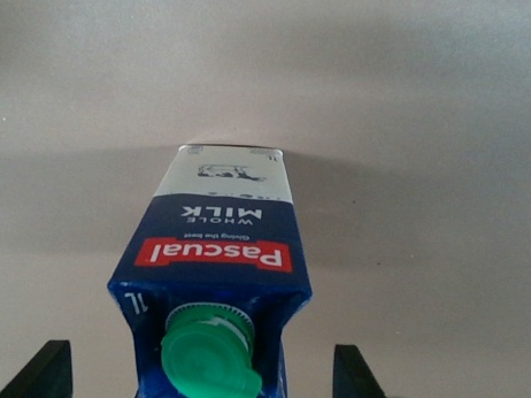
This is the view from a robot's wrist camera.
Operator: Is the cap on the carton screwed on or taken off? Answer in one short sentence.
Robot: The cap is on the carton.
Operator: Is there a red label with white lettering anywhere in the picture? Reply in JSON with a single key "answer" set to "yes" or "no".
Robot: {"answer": "yes"}
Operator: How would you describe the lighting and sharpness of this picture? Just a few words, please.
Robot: Dim, soft lighting; slightly grainy and soft
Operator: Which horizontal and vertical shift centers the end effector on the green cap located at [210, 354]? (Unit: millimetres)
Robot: right by 4 and up by 18
